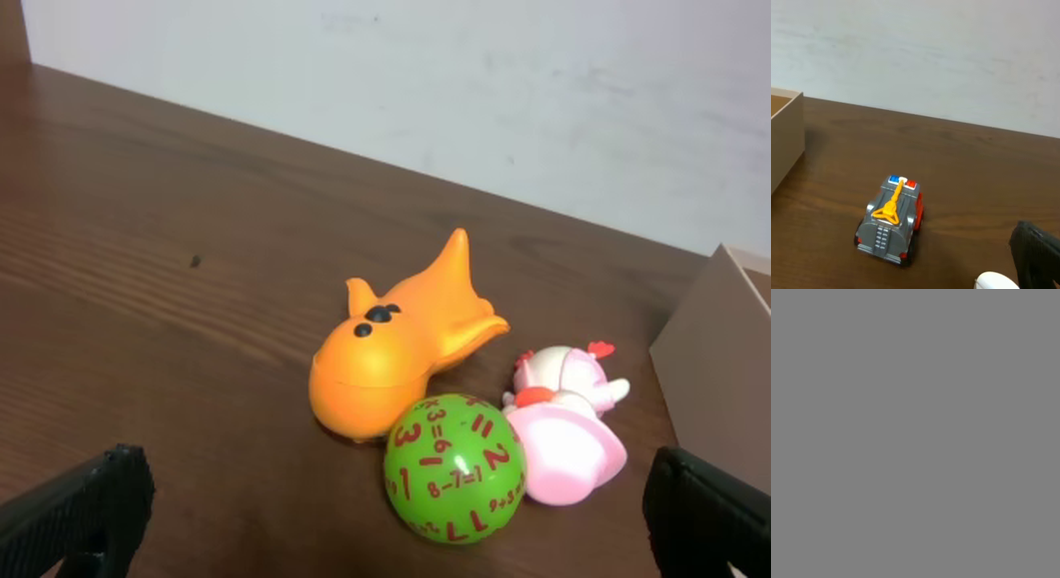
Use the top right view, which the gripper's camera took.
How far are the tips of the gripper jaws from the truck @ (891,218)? Looks like 15 centimetres.
